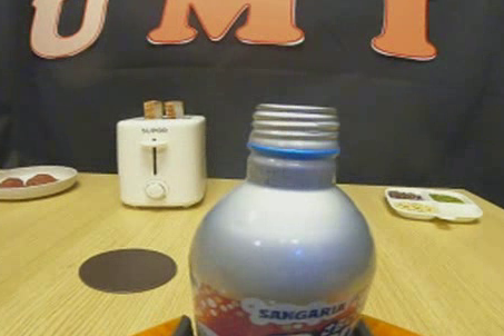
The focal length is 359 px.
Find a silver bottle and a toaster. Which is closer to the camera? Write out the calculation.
Silver bottle: at (281, 273), depth ~ 10.4 cm
Toaster: at (160, 160), depth ~ 59.4 cm
Comparison: 10.4 < 59.4
Closer to the camera: silver bottle
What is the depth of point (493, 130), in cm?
79.1
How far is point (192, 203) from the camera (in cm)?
61.4
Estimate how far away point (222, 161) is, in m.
0.886
